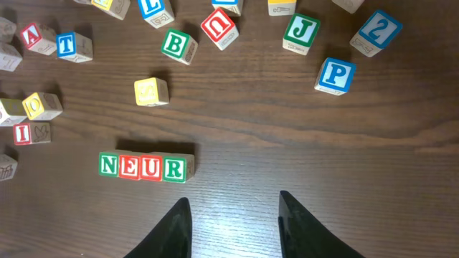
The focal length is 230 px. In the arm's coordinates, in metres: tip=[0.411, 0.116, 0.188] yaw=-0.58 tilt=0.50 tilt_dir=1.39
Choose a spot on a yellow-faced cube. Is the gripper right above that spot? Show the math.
Yellow-faced cube: at (152, 92)
Going straight down, the gripper lands at: (260, 160)
Offset right in the picture ≈ -0.129 m
Offset up in the picture ≈ 0.083 m
Picture right, in the arm's axes = (cos(yaw), sin(yaw)) = (cos(-0.58), sin(-0.58)) = (0.836, -0.548)
Picture up, in the arm's axes = (-sin(yaw), cos(yaw)) = (0.548, 0.836)
Move = offset right · picture right + offset up · picture up = -0.129 · (0.836, -0.548) + 0.083 · (0.548, 0.836) = (-0.062, 0.140) m
Goal = tip + move = (0.411, 0.116) + (-0.062, 0.140) = (0.349, 0.256) m
Length of the move = √((-0.062)² + 0.140²) = 0.153 m
Lined up (within 0.02 m)? 0.153 ≥ 0.02, so no
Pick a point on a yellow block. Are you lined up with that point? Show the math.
Yellow block: at (32, 104)
Going straight down, the gripper lands at: (260, 160)
Offset right in the picture ≈ -0.313 m
Offset up in the picture ≈ 0.072 m
Picture right, in the arm's axes = (cos(yaw), sin(yaw)) = (cos(-0.58), sin(-0.58)) = (0.836, -0.548)
Picture up, in the arm's axes = (-sin(yaw), cos(yaw)) = (0.548, 0.836)
Move = offset right · picture right + offset up · picture up = -0.313 · (0.836, -0.548) + 0.072 · (0.548, 0.836) = (-0.222, 0.232) m
Goal = tip + move = (0.411, 0.116) + (-0.222, 0.232) = (0.189, 0.348) m
Length of the move = √((-0.222)² + 0.232²) = 0.321 m
Lined up (within 0.02 m)? 0.321 ≥ 0.02, so no
